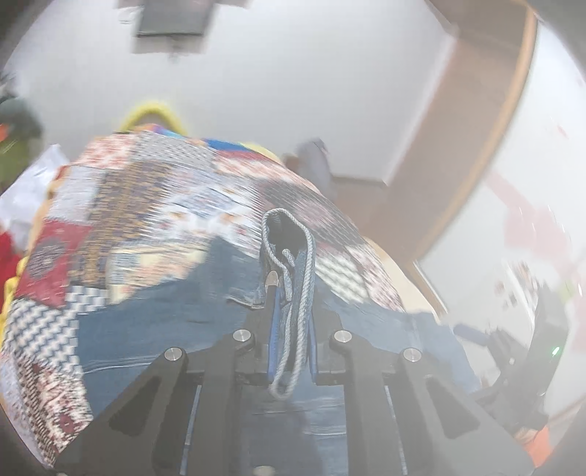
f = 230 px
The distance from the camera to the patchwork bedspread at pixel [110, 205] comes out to 362 millimeters.
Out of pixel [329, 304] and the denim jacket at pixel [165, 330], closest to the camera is the denim jacket at pixel [165, 330].
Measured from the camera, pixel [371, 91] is 1408 millimeters away.
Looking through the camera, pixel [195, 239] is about 325 millimeters away.
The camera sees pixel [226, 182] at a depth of 487 millimeters.
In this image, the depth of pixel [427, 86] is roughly 1463 millimeters.
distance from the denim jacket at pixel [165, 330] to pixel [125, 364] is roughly 75 millimeters
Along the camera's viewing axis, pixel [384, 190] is 2189 millimeters out.
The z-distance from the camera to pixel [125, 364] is 179 millimeters.
